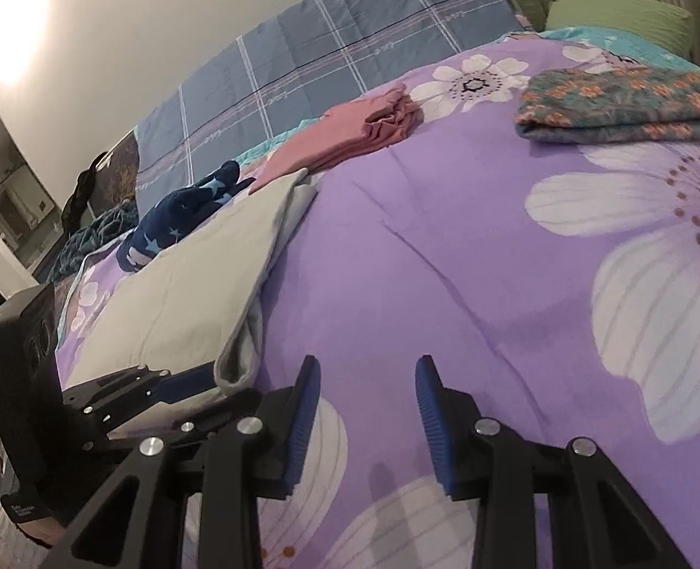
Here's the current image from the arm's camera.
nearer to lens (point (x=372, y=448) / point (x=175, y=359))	point (x=372, y=448)
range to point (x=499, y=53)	50.6 cm
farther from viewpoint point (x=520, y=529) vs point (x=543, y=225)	point (x=543, y=225)
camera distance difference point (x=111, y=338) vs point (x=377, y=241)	17.9 cm
